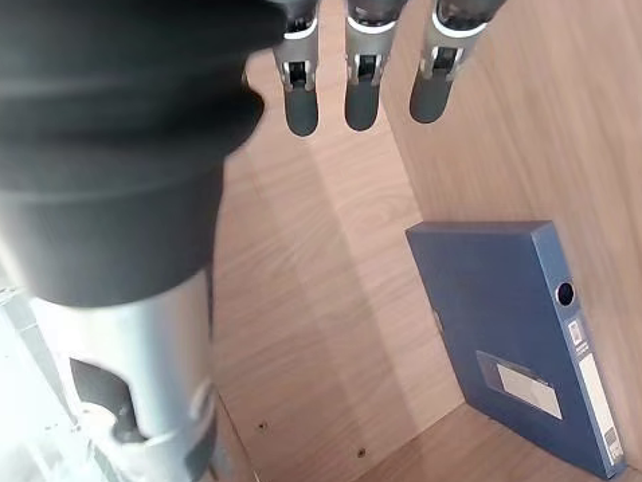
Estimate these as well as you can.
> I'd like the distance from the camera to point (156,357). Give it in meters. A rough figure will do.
~0.07 meters
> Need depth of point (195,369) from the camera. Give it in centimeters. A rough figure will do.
~8 centimeters
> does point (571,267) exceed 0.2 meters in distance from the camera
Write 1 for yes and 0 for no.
1
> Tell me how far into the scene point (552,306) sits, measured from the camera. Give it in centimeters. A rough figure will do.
~35 centimeters
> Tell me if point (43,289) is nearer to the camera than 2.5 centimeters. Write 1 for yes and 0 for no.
0
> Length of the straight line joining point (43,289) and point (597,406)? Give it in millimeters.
~420 millimeters
